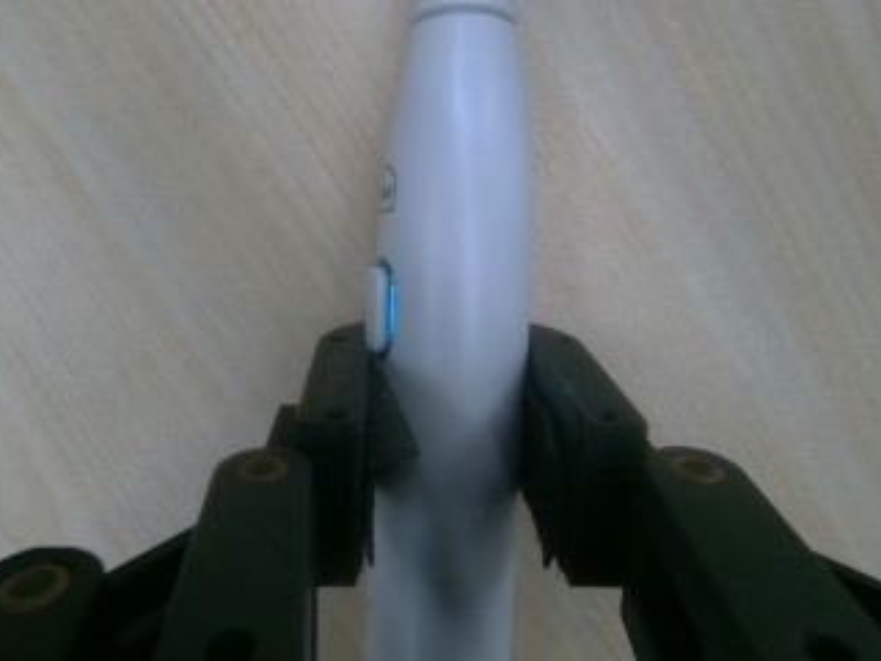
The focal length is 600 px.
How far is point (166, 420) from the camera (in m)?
0.119
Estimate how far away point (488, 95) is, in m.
0.082
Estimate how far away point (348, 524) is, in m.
0.073
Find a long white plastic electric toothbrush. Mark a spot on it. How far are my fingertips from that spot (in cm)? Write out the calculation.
Where the fingertips would meet: at (434, 365), depth ≈ 11.2 cm
Long white plastic electric toothbrush: at (447, 315), depth ≈ 8.3 cm
Ahead = object depth − fingertip depth = 8.3 − 11.2 = -2.9 cm
Right of the fingertips ≈ -0.1 cm
Down from the fingertips ≈ -0.9 cm
Distance = √(ahead² + right² + down²) = √((-2.9)² + (-0.1)² + (-0.9)²) = 3.0 cm
